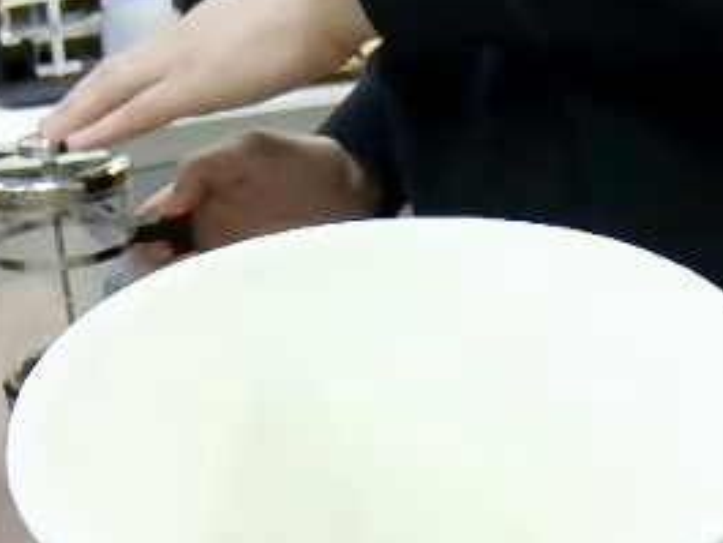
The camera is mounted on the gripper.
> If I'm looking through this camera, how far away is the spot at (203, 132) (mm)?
1609 millimeters from the camera.
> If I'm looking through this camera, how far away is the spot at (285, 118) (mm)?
1684 millimeters from the camera.
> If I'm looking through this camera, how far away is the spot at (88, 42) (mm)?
5091 millimeters from the camera.
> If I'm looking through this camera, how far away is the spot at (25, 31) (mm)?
4726 millimeters from the camera.
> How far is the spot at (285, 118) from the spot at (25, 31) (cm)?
Just about 354.2 centimeters.
